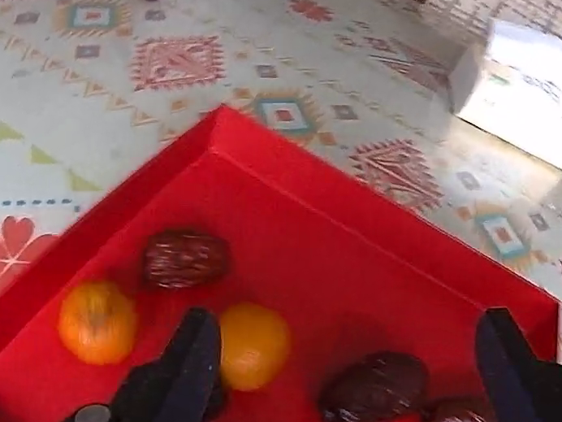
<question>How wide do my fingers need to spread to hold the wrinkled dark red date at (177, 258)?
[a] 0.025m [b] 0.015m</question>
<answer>a</answer>
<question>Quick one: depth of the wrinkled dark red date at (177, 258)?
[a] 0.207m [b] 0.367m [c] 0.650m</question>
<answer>a</answer>
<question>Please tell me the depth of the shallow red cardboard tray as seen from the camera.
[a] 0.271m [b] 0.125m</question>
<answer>a</answer>
